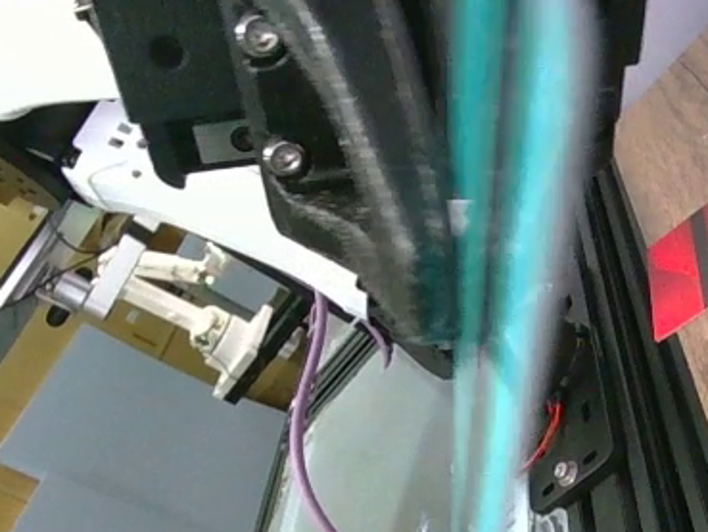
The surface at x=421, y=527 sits 0.554 m from the camera.
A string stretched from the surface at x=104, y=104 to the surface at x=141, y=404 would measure 3.591 m.
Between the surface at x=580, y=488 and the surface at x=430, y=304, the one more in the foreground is the surface at x=430, y=304.
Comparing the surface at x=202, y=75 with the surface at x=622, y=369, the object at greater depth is the surface at x=622, y=369.
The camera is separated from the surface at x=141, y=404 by 3.844 m.
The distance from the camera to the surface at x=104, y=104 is 0.461 m.
